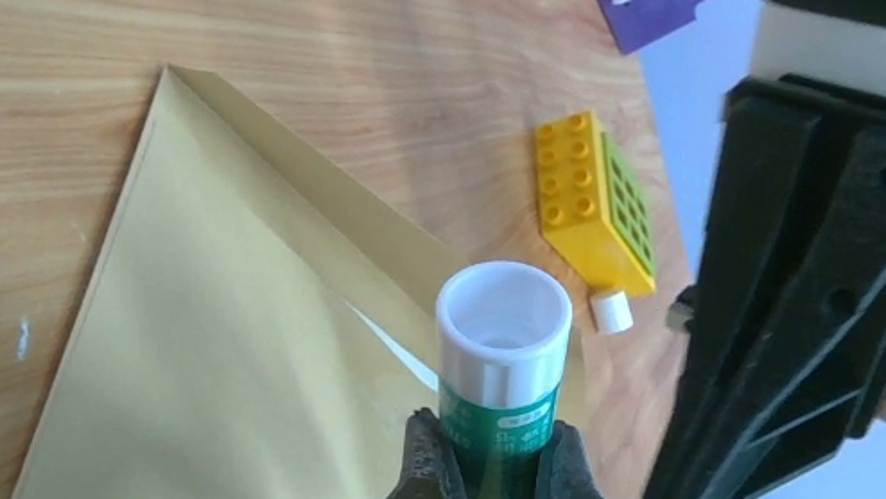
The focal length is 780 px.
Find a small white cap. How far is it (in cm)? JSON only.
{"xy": [608, 304], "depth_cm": 42.9}
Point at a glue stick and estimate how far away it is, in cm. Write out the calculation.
Position in the image: (503, 304)
Endpoints: (442, 422), (553, 422)
Apparent size = 553 - 442 = 111 px
Physical size ≈ 1.7 cm
Distance = focal length × physical size / apparent size = 780 × 1.7 / 111 = 11.9 cm
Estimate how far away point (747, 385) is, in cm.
20.1
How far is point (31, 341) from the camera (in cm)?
13.3
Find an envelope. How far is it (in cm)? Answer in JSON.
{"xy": [212, 460], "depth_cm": 16.5}
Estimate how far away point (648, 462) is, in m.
0.49
